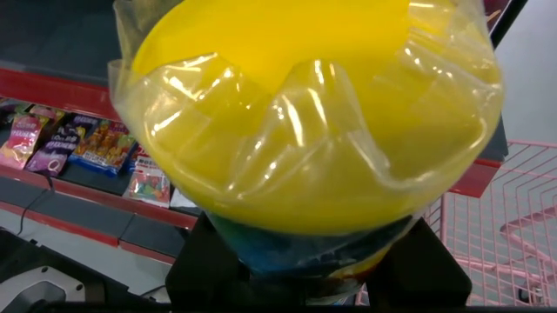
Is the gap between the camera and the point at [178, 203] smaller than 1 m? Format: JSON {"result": true}
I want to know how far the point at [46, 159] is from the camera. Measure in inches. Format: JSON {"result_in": 31.0}
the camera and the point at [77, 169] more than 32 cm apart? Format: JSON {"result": true}
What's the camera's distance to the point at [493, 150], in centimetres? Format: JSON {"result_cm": 24.9}
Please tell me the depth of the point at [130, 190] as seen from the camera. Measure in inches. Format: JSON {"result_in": 28.5}
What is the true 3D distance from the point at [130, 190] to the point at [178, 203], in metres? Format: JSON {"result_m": 0.137}
